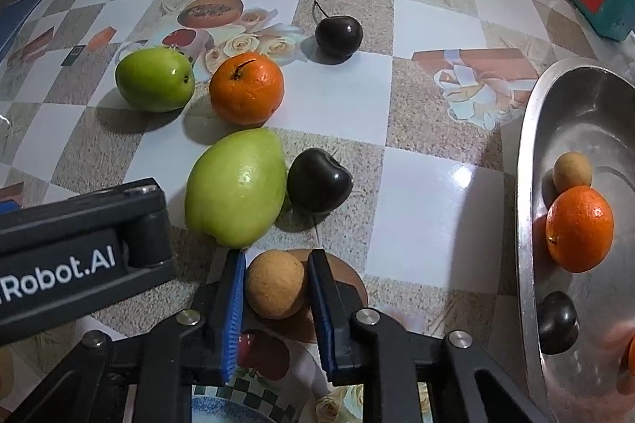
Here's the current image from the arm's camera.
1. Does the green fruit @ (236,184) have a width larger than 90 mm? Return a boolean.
false
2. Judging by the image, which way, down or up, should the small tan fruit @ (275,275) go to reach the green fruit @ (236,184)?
up
